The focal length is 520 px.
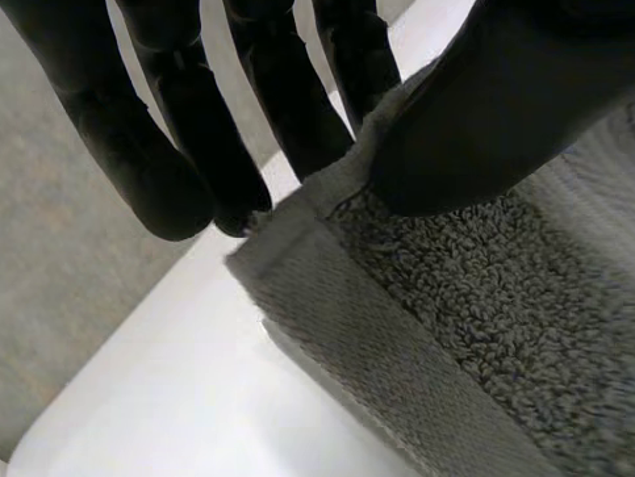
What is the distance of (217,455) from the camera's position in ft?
1.172

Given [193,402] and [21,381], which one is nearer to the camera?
[193,402]

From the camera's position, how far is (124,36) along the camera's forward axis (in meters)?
0.623

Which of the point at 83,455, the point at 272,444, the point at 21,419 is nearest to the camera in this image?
the point at 272,444

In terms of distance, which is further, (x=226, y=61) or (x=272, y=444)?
(x=226, y=61)

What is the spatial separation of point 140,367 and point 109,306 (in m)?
0.144

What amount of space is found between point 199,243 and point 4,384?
28.2 cm

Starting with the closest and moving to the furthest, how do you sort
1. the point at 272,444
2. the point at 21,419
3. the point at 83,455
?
1. the point at 272,444
2. the point at 83,455
3. the point at 21,419

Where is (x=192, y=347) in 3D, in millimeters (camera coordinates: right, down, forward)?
(-120, 106, 499)

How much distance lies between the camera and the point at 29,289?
2.000 ft

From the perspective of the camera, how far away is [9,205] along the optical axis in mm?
590

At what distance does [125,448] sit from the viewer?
44.1cm

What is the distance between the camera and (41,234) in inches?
23.96

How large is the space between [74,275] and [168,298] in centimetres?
12.3

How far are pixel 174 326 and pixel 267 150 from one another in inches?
11.31

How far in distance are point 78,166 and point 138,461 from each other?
36.5 cm

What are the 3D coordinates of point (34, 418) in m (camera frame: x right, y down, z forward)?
(-0.345, 0.220, 0.627)

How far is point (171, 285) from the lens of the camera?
0.645 m

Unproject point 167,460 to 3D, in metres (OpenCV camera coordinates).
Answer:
(-0.114, 0.169, 0.390)

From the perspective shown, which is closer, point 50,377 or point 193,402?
point 193,402

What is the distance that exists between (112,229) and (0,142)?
0.154 m

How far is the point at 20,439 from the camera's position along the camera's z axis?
2.032ft

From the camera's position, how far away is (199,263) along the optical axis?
636 millimetres
